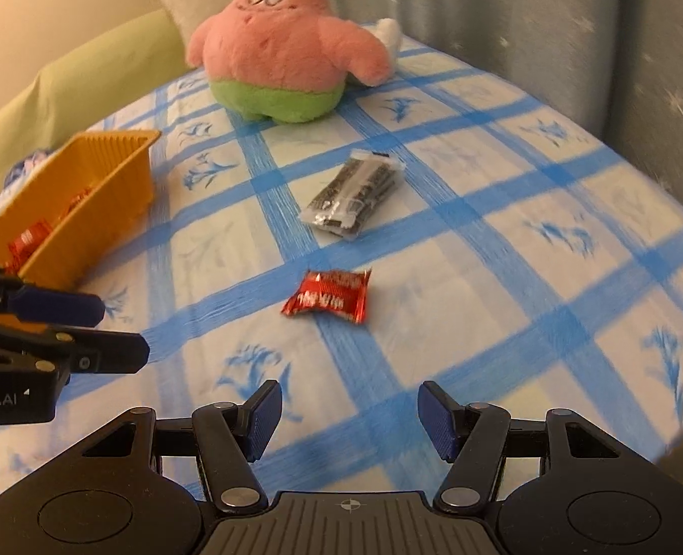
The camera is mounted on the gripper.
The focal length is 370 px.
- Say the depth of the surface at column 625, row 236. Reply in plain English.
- That's 22.5 cm.
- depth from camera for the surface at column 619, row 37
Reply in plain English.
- It's roughly 26.1 cm from the lens.
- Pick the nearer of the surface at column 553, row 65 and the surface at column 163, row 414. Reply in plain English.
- The surface at column 163, row 414 is closer to the camera.
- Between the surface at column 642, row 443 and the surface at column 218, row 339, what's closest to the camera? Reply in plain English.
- the surface at column 642, row 443
